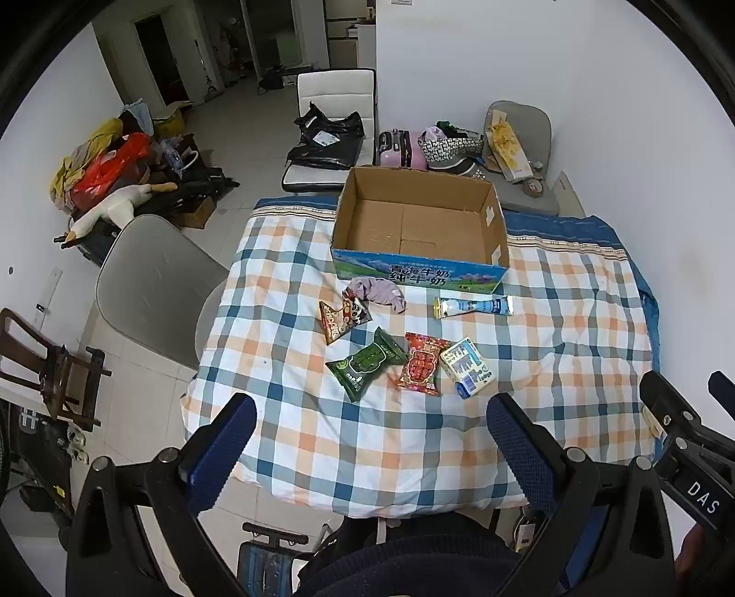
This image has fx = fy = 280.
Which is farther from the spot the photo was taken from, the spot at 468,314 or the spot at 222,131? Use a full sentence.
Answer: Out of the spot at 468,314 and the spot at 222,131, the one further from the camera is the spot at 222,131.
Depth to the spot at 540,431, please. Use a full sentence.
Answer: In camera coordinates, the spot at 540,431 has a depth of 8.1 cm.
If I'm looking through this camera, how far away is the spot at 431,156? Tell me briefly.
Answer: The depth at the spot at 431,156 is 109.3 cm.
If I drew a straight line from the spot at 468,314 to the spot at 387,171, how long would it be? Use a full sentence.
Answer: The spot at 468,314 and the spot at 387,171 are 35.9 cm apart.
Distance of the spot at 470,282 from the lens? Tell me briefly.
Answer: The spot at 470,282 is at a depth of 51.1 cm.
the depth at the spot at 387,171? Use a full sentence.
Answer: From where the picture was taken, the spot at 387,171 is about 58.4 cm away.
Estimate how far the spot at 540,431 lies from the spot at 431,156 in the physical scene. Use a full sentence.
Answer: The direct distance between the spot at 431,156 and the spot at 540,431 works out to 125.8 cm.
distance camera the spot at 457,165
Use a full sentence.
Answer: The spot at 457,165 has a depth from the camera of 110.2 cm.
